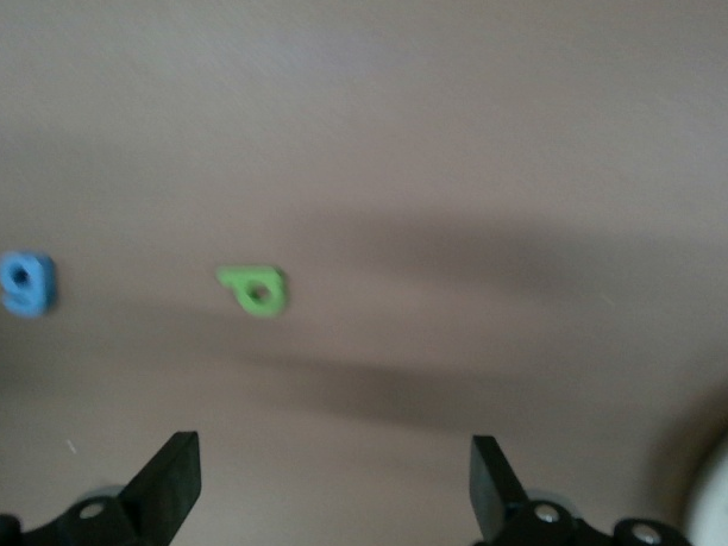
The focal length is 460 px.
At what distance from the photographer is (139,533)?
0.112 metres

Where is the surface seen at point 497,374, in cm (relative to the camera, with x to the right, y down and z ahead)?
(7.3, 5.5, 25.0)

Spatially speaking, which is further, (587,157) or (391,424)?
(391,424)

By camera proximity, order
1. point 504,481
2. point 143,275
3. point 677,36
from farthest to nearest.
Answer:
point 143,275, point 677,36, point 504,481

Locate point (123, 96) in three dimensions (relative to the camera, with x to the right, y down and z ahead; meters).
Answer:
(-0.117, -0.086, 0.224)

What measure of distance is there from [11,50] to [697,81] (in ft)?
1.058

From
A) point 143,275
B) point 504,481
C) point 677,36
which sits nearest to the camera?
point 504,481

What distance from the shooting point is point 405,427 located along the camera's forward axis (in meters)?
0.261

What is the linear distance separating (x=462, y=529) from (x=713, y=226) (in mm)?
219

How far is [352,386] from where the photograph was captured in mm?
257

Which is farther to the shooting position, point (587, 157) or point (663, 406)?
point (663, 406)

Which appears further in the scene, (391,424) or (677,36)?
(391,424)

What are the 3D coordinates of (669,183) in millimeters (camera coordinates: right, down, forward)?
(148, -43, 220)

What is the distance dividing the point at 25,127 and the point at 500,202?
240mm

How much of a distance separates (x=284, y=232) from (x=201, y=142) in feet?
0.196

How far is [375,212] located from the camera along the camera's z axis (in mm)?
231

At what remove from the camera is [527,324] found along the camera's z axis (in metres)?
0.242

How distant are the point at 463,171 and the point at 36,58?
213 millimetres

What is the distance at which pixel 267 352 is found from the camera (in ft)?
0.834

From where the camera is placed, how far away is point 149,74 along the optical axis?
8.71 inches

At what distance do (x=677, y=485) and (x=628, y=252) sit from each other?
0.145 m

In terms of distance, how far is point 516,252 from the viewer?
0.762ft

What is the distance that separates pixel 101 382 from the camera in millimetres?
265
